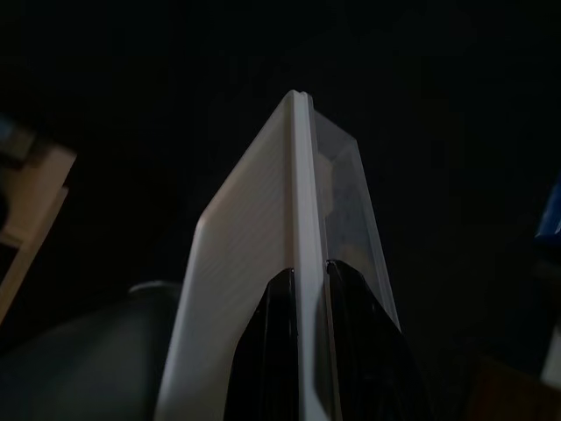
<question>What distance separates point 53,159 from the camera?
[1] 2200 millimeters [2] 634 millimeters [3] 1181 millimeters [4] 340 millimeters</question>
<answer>[2]</answer>
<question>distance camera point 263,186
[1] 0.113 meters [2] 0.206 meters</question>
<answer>[2]</answer>
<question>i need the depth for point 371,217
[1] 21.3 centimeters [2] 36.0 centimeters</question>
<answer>[1]</answer>
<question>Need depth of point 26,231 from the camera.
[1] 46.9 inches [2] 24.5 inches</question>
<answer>[2]</answer>
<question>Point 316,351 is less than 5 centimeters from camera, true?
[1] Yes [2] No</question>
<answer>[2]</answer>
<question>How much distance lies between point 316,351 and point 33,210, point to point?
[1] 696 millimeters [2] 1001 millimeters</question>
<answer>[1]</answer>
